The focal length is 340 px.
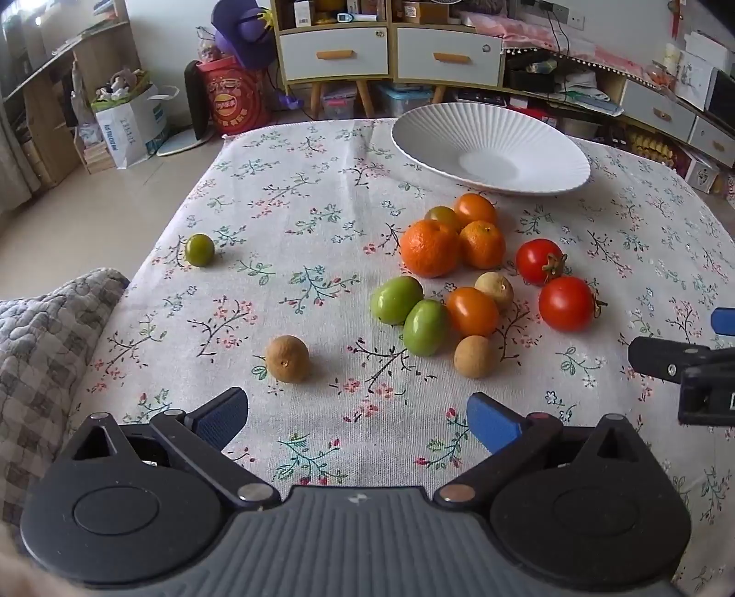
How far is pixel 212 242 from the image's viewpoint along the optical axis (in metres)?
0.269

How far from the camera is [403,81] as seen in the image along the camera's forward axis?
98.0cm

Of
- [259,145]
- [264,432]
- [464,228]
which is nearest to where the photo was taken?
[264,432]

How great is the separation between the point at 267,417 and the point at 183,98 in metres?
1.636

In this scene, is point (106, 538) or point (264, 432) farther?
point (264, 432)

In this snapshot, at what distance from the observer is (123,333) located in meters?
0.231

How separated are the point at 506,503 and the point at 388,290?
0.545 feet

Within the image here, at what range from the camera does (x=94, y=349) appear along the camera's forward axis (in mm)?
223

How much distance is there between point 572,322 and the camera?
0.190 m

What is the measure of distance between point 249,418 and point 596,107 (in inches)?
56.72

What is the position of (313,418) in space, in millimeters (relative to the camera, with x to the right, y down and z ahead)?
(-25, 59, 187)

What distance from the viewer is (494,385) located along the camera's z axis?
0.191m

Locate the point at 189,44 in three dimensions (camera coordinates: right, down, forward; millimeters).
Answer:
(-741, -1189, 1011)

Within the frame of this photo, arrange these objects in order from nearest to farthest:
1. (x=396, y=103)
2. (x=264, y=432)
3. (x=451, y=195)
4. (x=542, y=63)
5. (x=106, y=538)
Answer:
(x=106, y=538), (x=264, y=432), (x=451, y=195), (x=542, y=63), (x=396, y=103)

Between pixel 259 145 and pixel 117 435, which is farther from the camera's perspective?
pixel 259 145

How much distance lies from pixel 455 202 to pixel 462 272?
0.067m

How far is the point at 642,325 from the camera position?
20.5cm

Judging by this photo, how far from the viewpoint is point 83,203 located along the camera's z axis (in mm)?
1080

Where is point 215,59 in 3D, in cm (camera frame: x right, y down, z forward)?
(-55.0, -98.9, 96.4)

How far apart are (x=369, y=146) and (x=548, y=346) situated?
299 mm

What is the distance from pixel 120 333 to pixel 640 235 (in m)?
0.513

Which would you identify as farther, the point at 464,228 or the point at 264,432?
the point at 464,228

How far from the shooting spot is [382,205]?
30.1 cm
